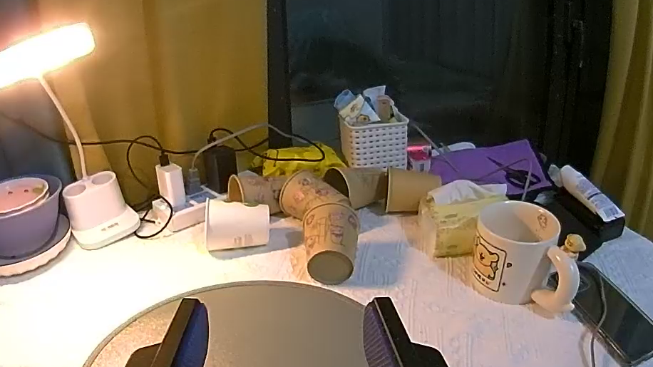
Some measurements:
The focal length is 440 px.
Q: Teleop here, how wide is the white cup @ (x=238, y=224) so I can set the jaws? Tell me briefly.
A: Somewhere near 86 mm.
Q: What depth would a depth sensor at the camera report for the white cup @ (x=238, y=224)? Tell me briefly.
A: Roughly 561 mm.
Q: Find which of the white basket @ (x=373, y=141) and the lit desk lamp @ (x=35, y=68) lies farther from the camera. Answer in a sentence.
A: The white basket is the farther one.
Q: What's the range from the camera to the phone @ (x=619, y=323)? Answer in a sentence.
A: The phone @ (x=619, y=323) sits about 352 mm away.
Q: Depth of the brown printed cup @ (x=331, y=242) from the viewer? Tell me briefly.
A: Depth: 488 mm.
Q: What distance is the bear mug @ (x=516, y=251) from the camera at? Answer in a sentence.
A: The camera is 405 mm from the bear mug @ (x=516, y=251).
